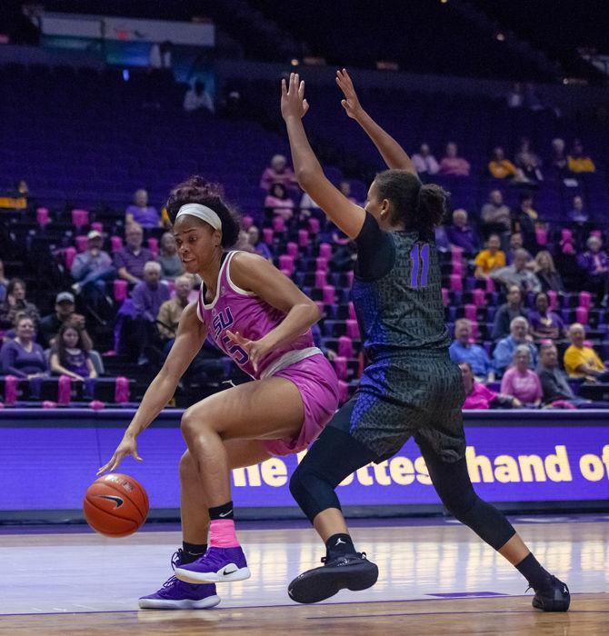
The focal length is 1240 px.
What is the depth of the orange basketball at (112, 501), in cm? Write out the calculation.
Edge pixels: (83, 505), (149, 505)
Actual size ≈ 29.3 cm
Size in pixels = 149 - 83 = 66 px
Distance = focal length × actual size / size in pixels = 1240 × 29.3 / 66 = 550.5 cm
